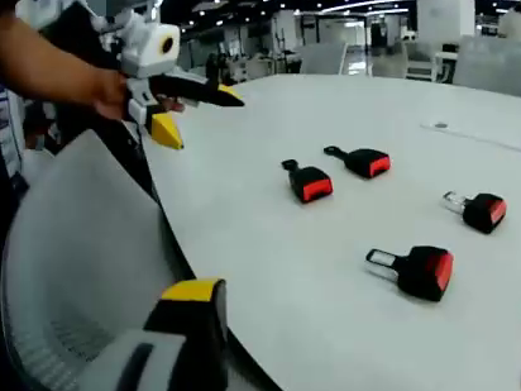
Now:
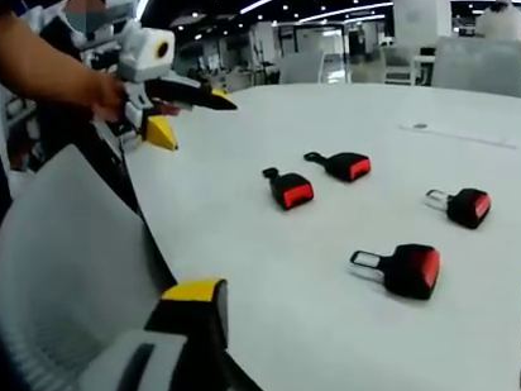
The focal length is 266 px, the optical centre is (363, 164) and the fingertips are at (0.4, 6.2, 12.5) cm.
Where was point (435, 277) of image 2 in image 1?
[447, 280]
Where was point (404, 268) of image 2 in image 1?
[418, 270]
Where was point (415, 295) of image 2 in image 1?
[427, 296]
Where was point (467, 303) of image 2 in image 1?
[476, 307]
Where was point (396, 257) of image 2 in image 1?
[411, 258]
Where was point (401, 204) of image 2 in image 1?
[418, 204]
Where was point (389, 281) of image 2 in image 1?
[403, 282]
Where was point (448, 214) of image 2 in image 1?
[464, 217]
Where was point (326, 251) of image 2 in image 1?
[343, 247]
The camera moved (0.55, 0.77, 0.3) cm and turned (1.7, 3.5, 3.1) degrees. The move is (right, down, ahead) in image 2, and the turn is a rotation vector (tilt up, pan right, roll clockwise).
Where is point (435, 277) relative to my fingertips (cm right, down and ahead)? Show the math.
Same point in image 1: (447, 280)
Lens distortion: too large to triangulate
Estimated depth ≈ 22.2 cm
Right of the camera ≈ 6.6 cm
Down from the camera ≈ 10.4 cm
Offset = (right, down, depth) - fingertips = (6.6, 10.4, 22.2) - (0.4, 6.2, 12.5) = (6.2, 4.2, 9.7) cm
Is that point where the fingertips would close? no
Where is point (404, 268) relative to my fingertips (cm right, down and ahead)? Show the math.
Same point in image 1: (418, 270)
Lens distortion: small
Without the rotation = (418, 270) rotated by (-1.7, -3.5, -3.1) degrees = (408, 275)
Parallax in y = 275 - 268 = 7 px, too small to triangulate
Estimated depth ≈ 22.3 cm
Right of the camera ≈ 3.6 cm
Down from the camera ≈ 9.3 cm
Offset = (right, down, depth) - fingertips = (3.6, 9.3, 22.3) - (0.4, 6.2, 12.5) = (3.2, 3.1, 9.8) cm
Is that point where the fingertips would close? no
